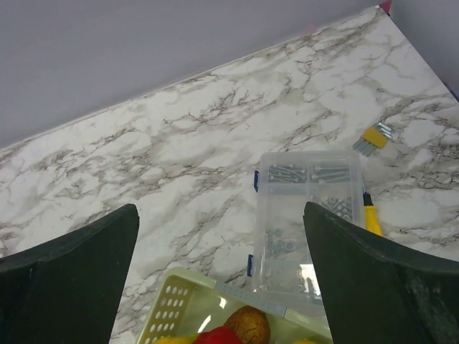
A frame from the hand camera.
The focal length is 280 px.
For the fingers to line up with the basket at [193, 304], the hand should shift 4.5 cm left.
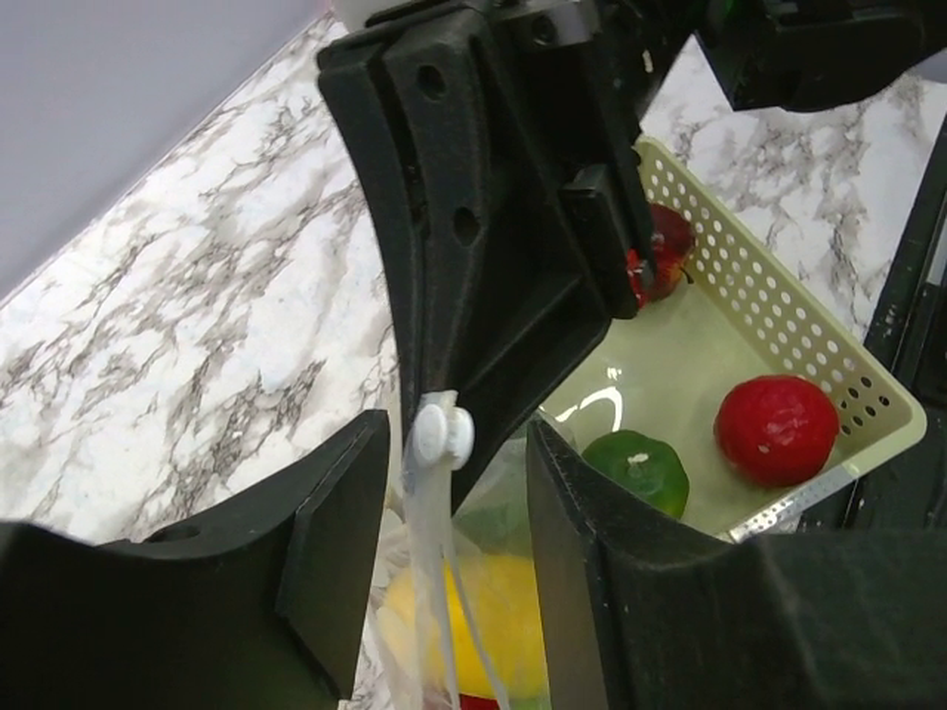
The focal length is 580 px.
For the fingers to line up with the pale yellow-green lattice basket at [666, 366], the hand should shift 15.5 cm right.
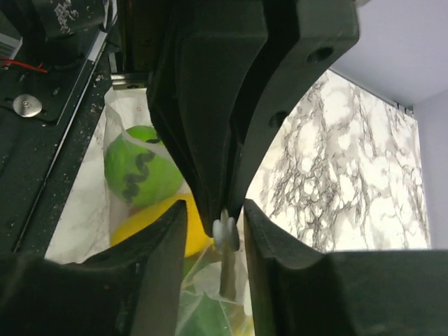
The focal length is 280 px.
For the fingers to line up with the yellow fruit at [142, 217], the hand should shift 6.7 cm left.
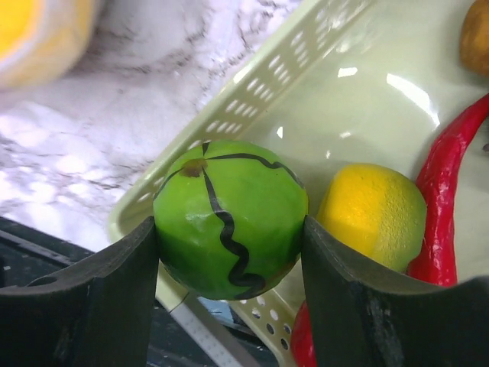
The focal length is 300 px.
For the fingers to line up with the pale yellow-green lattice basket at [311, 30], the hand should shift 3.8 cm right.
